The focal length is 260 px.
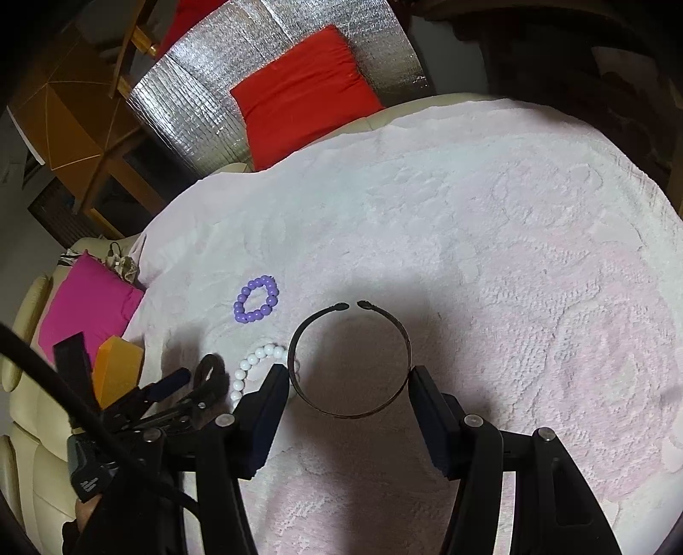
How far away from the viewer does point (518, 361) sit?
0.12 m

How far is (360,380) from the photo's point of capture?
16.0 cm

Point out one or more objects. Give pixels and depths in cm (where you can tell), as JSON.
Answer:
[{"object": "dark open metal bangle", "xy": [350, 361]}, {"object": "towel", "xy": [491, 255], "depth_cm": 16.2}, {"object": "white bracelet", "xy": [254, 360]}, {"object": "magenta cloth", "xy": [85, 306]}, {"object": "hair tie", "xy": [211, 371]}, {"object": "purple bracelet", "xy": [256, 299]}]

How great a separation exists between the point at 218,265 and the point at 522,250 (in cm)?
36.6

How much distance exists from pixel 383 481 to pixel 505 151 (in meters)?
0.31

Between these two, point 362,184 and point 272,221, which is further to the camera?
point 272,221

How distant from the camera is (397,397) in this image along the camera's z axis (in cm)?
14.3

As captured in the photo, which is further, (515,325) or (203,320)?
(203,320)

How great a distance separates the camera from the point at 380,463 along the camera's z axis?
124mm

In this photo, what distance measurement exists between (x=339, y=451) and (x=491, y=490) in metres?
0.11

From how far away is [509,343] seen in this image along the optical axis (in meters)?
0.13

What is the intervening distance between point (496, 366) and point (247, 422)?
126mm

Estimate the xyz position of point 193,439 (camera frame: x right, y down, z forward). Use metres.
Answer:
(-0.051, 0.046, 0.067)

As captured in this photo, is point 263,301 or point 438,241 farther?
point 263,301

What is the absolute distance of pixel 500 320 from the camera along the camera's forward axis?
13.8 centimetres

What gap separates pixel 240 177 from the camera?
56.1 cm

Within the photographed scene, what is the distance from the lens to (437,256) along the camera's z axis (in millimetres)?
184

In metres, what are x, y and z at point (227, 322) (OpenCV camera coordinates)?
(-0.124, 0.022, 0.254)
